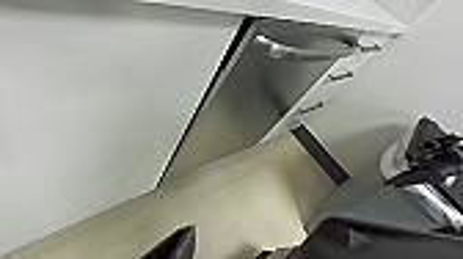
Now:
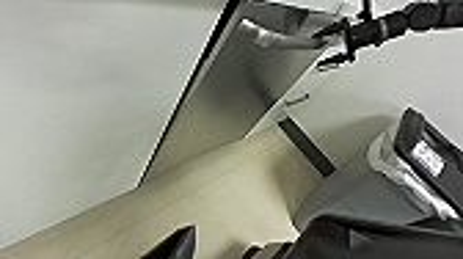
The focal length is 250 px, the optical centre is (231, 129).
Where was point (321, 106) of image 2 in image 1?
[334, 114]
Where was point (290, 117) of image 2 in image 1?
[304, 125]
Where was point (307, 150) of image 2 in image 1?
[320, 158]
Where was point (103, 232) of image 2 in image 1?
[123, 231]
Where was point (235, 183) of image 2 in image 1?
[248, 188]
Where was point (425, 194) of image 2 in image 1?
[437, 202]
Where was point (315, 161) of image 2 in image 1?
[329, 169]
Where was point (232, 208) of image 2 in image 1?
[245, 212]
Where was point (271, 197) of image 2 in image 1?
[283, 203]
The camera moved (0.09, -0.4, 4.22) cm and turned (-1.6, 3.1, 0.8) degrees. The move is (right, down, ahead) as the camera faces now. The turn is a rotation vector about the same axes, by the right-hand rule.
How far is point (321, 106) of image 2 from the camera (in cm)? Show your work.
In image 1: (334, 114)
Lens distortion: small
Corrected for the turn = (334, 114) rotated by (1.6, -3.1, -0.8) degrees = (318, 106)
Disparity in x = 318 - 321 = -3 px, too small to triangulate
Estimated depth ~ 154.2 cm
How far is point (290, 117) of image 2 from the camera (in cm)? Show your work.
In image 1: (304, 125)
Lens distortion: small
Corrected for the turn = (304, 125) rotated by (1.6, -3.1, -0.8) degrees = (289, 117)
Disparity in x = 289 - 290 = -1 px, too small to triangulate
Estimated depth ~ 169.1 cm
